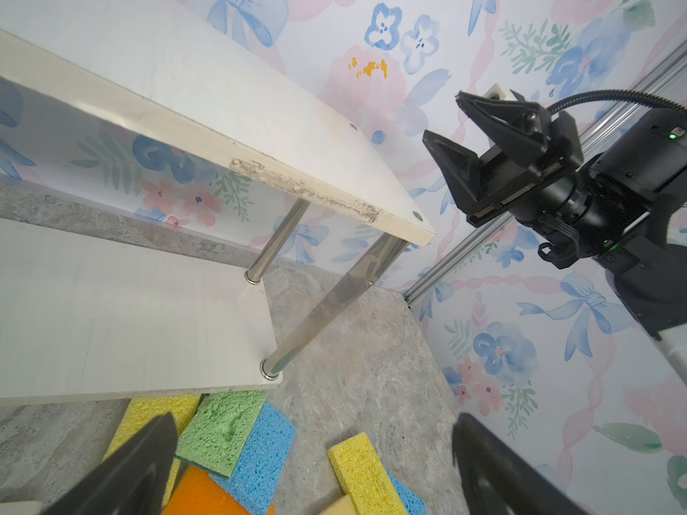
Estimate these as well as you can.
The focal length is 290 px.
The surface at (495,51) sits 56.5 cm from the camera.
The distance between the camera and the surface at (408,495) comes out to 48.0 cm.
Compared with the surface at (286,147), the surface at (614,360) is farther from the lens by 48.0 cm.
